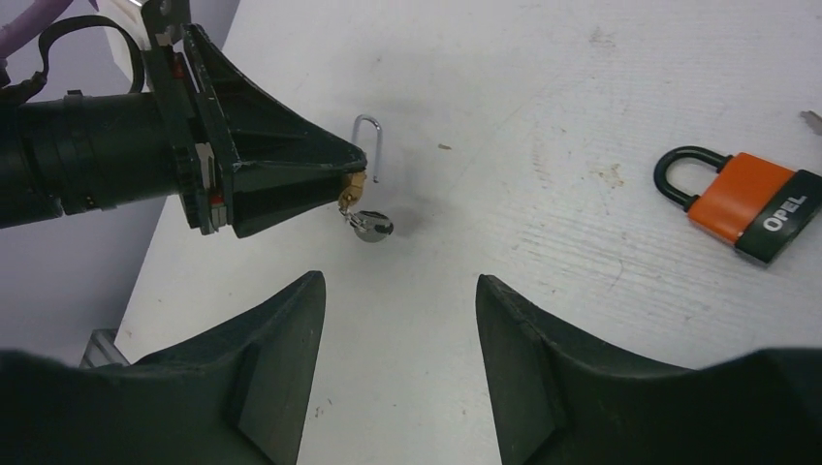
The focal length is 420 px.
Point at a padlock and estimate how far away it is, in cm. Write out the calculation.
Position in the image: (757, 203)
Edges: (715, 235), (752, 155)
Size in the image = √((752 - 715)² + (235 - 155)²) = 88 px
Real size ≈ 4.4 cm
Depth = focal length × real size / size in the image = 420 × 4.4 / 88 = 21.0 cm
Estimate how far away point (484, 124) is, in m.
0.317
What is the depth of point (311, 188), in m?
0.268
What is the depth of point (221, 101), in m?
0.229
